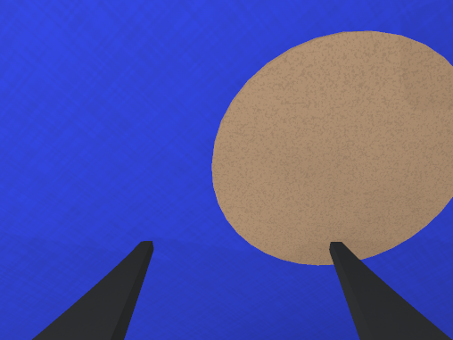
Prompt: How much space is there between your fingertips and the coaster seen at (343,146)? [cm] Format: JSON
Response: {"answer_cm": 6.3}

